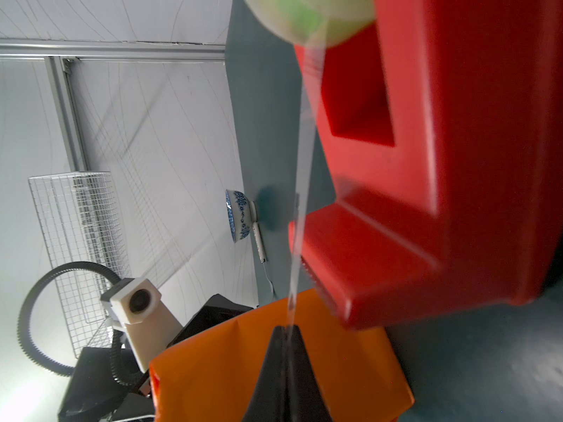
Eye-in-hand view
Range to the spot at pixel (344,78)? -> Its depth is about 7.3 centimetres.
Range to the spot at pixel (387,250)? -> Its depth is about 6.6 centimetres.
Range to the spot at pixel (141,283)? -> Its depth is about 23.6 centimetres.
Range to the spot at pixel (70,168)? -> Its depth is about 58.6 centimetres.
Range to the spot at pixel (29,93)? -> Its depth is about 55.3 centimetres.
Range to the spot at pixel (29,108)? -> Its depth is about 55.6 centimetres.
